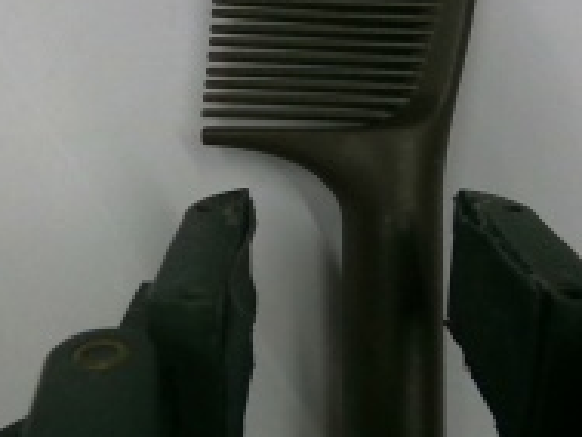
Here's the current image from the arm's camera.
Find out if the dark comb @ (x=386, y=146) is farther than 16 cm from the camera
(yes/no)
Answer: No.
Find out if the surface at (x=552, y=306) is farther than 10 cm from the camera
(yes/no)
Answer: No.
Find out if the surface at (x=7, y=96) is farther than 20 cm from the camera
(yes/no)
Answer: No.
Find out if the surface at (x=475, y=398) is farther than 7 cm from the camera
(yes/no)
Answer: Yes.
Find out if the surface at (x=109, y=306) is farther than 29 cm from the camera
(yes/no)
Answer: No.
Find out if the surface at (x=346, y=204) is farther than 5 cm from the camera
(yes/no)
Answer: Yes.
